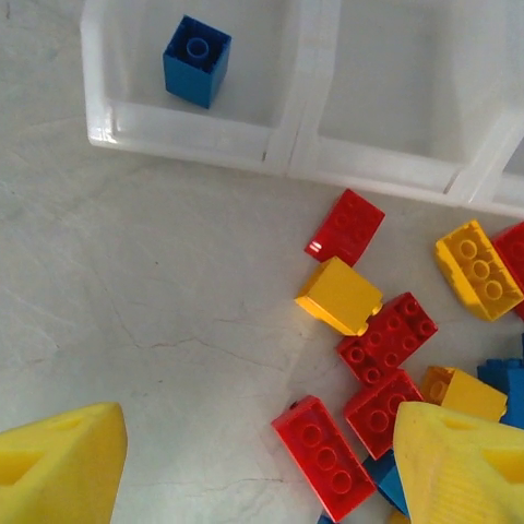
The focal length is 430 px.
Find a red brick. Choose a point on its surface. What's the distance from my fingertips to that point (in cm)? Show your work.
Where the fingertips would meet: at (260, 425), depth ≈ 9.3 cm
Red brick: at (334, 456), depth ≈ 25.2 cm
Forward = object depth - fingertip depth = 25.2 - 9.3 = 15.9 cm
Right of the fingertips ≈ 4.5 cm
Down from the fingertips ≈ 7.9 cm
Distance = √(forward² + right² + down²) = √(15.9² + 4.5² + 7.9²) = 18.3 cm
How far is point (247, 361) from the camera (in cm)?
27.4
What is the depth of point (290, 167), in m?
0.264
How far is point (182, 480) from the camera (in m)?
0.256
